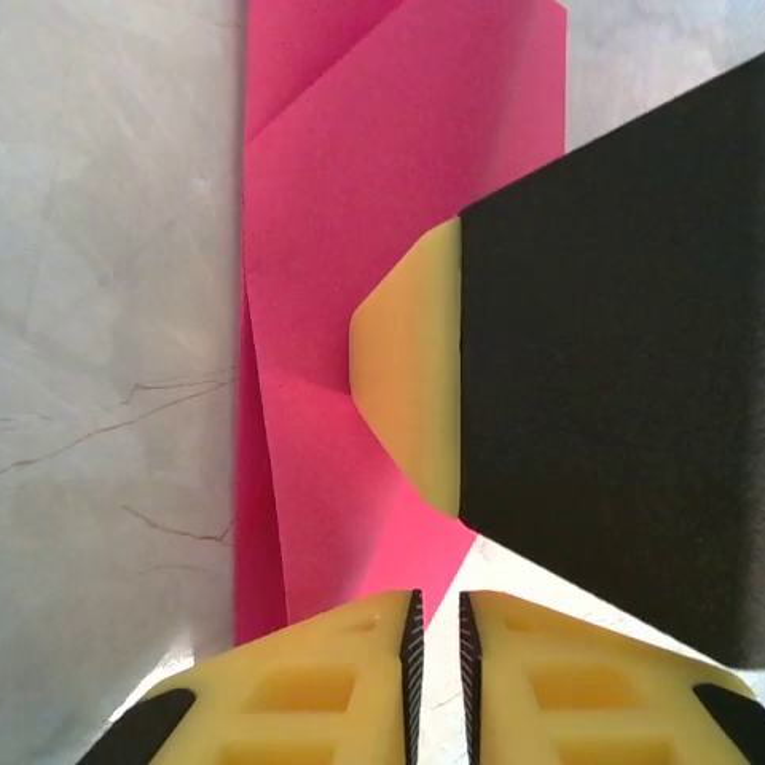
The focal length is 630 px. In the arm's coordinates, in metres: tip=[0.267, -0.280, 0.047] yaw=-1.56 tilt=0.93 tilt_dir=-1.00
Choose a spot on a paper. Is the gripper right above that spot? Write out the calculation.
Paper: pixel (383, 128)
Going straight down, the gripper lands at: (322, 581)
Offset right in the image ≈ 0.012 m
Offset up in the image ≈ 0.083 m
Image right, in the arm's axes = (cos(yaw), sin(yaw)) = (cos(-1.56), sin(-1.56)) = (0.011, -1.000)
Image up, in the arm's axes = (-sin(yaw), cos(yaw)) = (1.000, 0.011)
Move = offset right * image right + offset up * image up = 0.012 * (0.011, -1.000) + 0.083 * (1.000, 0.011) = (0.083, -0.011) m
New position = tip + move = (0.267, -0.280) + (0.083, -0.011) = (0.350, -0.291) m
Length of the move = sqrt(0.083^2 + (-0.011)^2) = 0.084 m
Lined up (within 0.02 m)? 0.084 >= 0.02, so no
